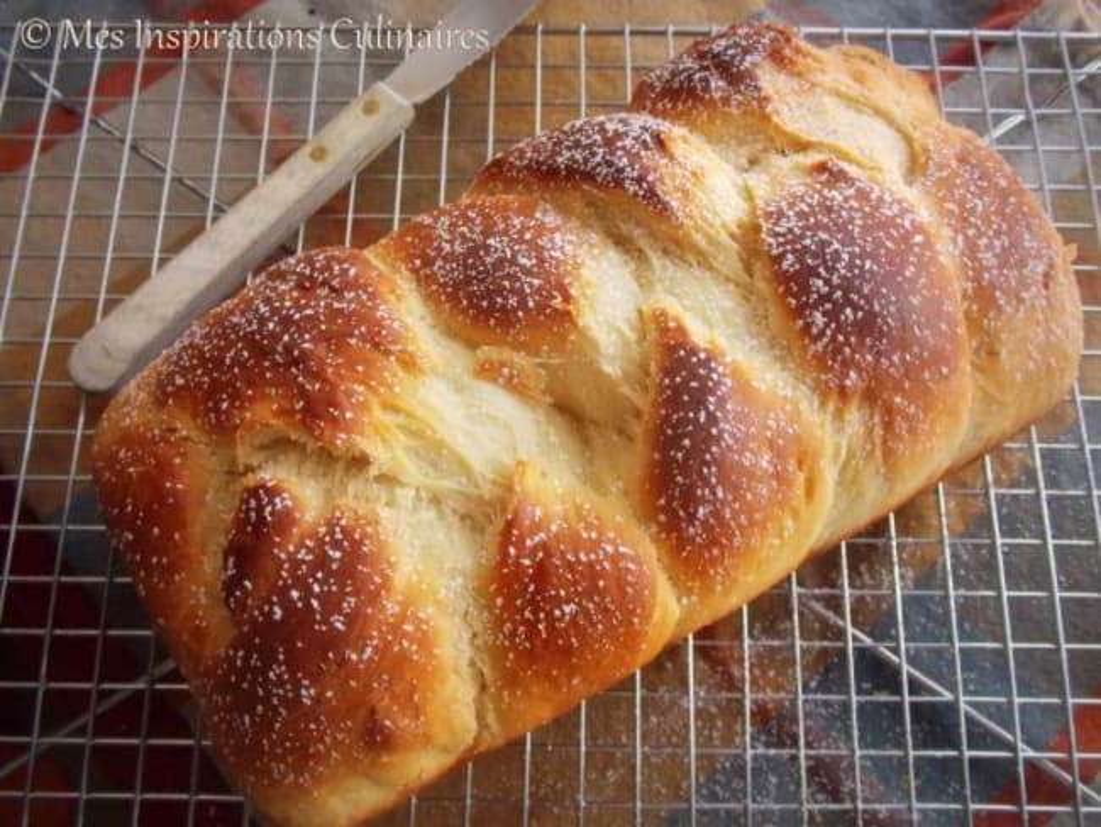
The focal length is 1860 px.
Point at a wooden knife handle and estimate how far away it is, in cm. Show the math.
Pixel: (236, 239)
Edges: (77, 382), (402, 97)
Size in pixels = √((402 − 77)² + (382 − 97)²) = 432 px
Real size ≈ 11.0 cm
Distance from the camera = focal length × real size / size in pixels = 1860 × 11.0 / 432 = 47.4 cm
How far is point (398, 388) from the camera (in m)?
0.395
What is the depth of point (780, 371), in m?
0.408
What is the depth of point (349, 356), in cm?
39.6
